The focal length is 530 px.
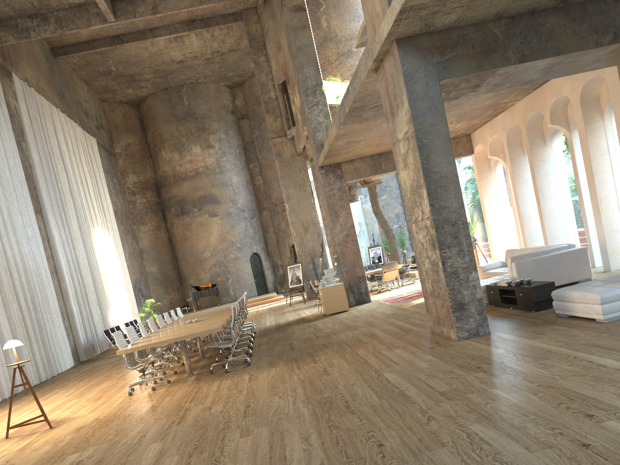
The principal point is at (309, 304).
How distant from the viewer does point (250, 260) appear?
2815 centimetres

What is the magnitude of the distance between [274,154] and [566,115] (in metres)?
12.3

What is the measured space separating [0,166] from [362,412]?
12580mm

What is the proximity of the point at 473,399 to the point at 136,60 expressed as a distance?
23392 mm

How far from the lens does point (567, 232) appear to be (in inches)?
470

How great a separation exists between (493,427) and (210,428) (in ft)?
9.38

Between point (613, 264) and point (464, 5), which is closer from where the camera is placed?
point (464, 5)

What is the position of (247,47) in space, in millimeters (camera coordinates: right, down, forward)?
(-2843, -11654, 24136)

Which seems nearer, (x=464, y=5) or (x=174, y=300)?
(x=464, y=5)

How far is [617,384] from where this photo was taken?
4005 millimetres

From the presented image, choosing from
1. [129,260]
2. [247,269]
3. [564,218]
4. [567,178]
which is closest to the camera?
[564,218]

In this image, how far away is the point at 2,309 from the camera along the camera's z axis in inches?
458

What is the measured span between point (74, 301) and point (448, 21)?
529 inches

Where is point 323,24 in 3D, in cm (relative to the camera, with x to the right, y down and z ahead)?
(41, -887, 1685)

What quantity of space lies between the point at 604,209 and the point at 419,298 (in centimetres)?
438

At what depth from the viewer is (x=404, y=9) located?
5.79m

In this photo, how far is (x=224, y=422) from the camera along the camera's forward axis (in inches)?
215

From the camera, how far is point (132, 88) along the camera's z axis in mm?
25798

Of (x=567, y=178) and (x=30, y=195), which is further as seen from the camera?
(x=567, y=178)

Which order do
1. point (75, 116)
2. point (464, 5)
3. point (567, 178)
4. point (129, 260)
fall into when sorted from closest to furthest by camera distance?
point (464, 5) → point (75, 116) → point (129, 260) → point (567, 178)

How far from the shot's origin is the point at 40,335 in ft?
43.6

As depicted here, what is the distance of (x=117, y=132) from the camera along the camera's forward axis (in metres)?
27.0

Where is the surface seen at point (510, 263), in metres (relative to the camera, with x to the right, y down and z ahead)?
(3.55, -0.72, 9.41)
